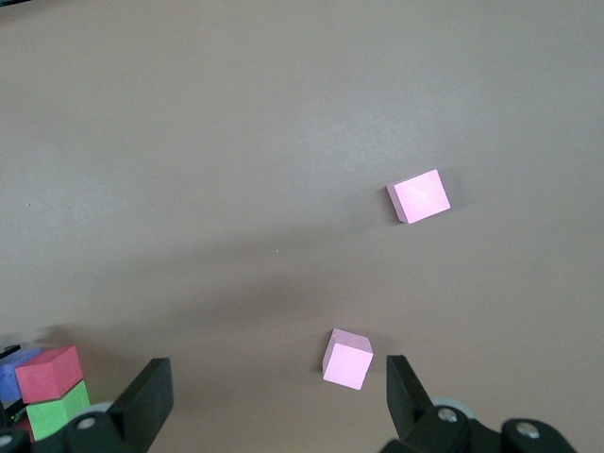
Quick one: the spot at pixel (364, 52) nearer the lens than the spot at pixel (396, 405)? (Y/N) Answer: N
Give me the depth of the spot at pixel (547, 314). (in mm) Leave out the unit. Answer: 582
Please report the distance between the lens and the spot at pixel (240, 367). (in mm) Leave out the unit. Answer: 614
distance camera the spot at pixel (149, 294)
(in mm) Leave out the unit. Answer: 606
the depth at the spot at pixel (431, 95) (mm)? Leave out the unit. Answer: 551
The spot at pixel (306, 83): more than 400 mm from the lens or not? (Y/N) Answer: Y
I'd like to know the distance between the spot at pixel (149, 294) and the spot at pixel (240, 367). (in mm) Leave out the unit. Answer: 194
